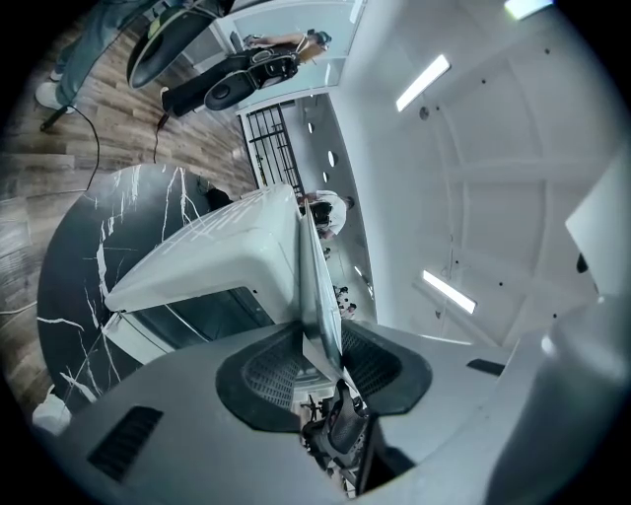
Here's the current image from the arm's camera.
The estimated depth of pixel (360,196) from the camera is 313 cm.
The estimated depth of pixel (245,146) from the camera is 261 cm.
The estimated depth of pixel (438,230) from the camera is 264 cm.
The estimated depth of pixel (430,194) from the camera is 254 cm.
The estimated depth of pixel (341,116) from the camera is 255 cm.
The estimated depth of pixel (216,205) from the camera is 40 cm.
